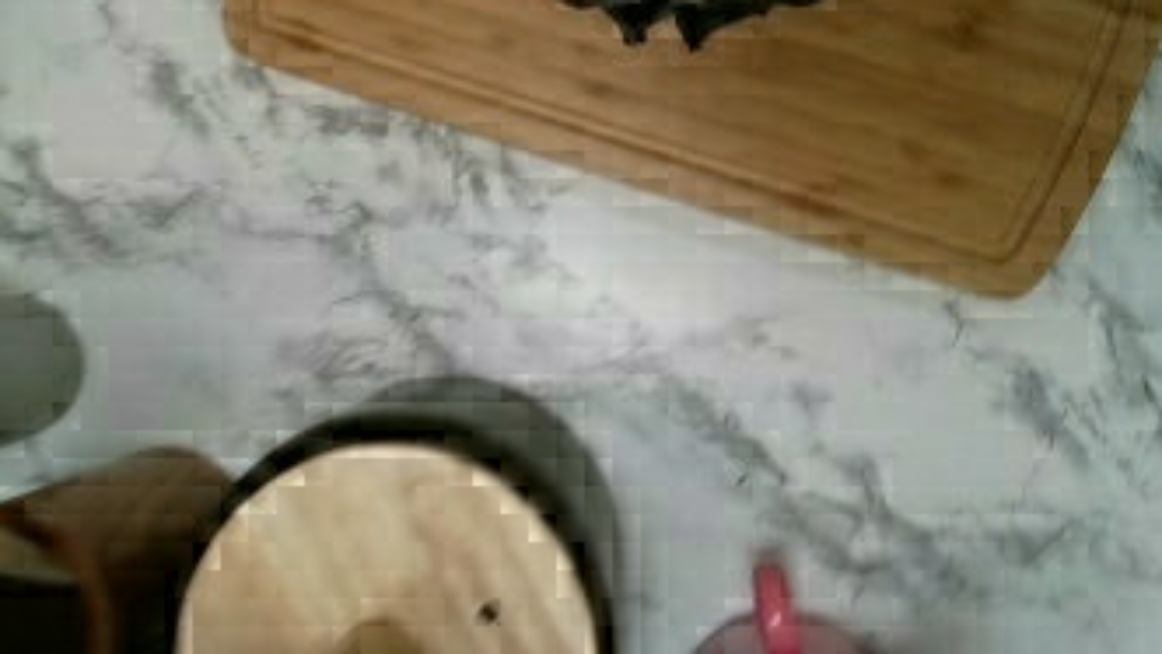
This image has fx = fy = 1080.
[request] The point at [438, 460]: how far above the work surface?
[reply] Approx. 16.0 centimeters
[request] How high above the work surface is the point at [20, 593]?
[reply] Approx. 12.1 centimeters
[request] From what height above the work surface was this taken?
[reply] Approx. 51.9 centimeters
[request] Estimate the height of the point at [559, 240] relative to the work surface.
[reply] Approx. 0.0 centimeters
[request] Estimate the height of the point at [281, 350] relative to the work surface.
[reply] Approx. 0.0 centimeters
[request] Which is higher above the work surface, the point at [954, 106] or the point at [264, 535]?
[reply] The point at [264, 535]
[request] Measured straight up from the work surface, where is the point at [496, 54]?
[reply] Approx. 2.0 centimeters
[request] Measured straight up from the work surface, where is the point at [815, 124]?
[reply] Approx. 1.9 centimeters
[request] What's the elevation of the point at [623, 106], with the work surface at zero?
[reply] Approx. 1.9 centimeters
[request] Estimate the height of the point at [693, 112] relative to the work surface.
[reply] Approx. 1.9 centimeters
